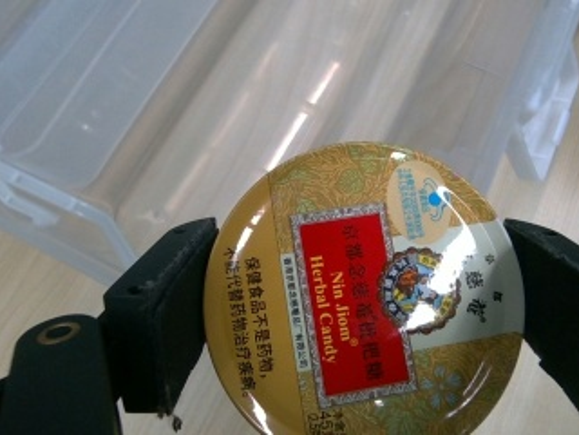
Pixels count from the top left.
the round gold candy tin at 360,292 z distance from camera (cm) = 8
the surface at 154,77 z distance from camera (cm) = 28
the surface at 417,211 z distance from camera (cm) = 8
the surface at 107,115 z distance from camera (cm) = 28
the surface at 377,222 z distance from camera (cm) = 8
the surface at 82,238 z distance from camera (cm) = 25
